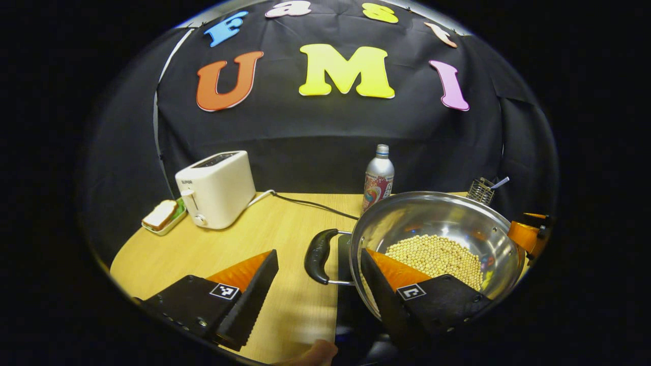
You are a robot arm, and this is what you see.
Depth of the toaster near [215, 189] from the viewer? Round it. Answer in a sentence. The depth of the toaster near [215, 189] is 0.29 m.
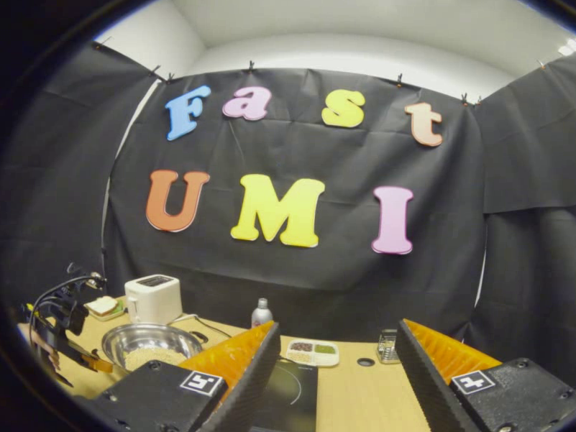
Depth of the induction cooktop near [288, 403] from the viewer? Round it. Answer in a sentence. The depth of the induction cooktop near [288, 403] is 0.31 m.
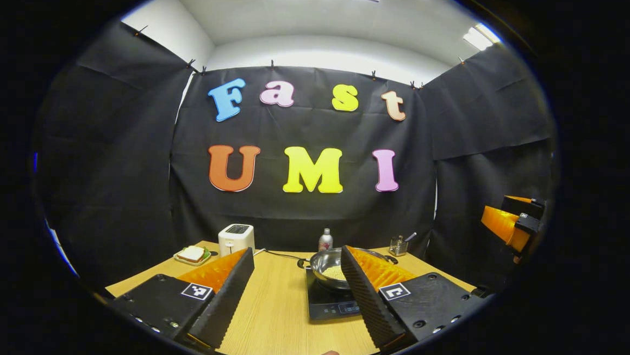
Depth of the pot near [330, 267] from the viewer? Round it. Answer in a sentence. The depth of the pot near [330, 267] is 0.54 m.
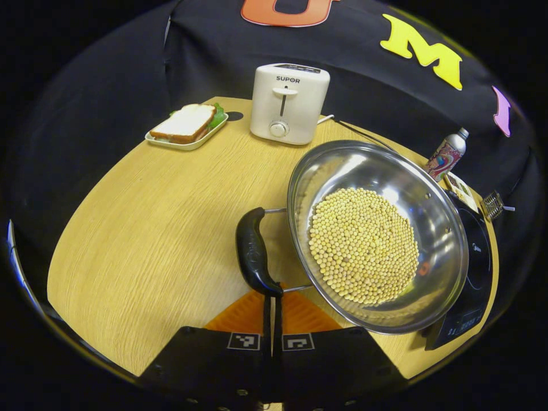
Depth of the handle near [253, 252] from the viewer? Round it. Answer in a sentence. The depth of the handle near [253, 252] is 0.12 m.
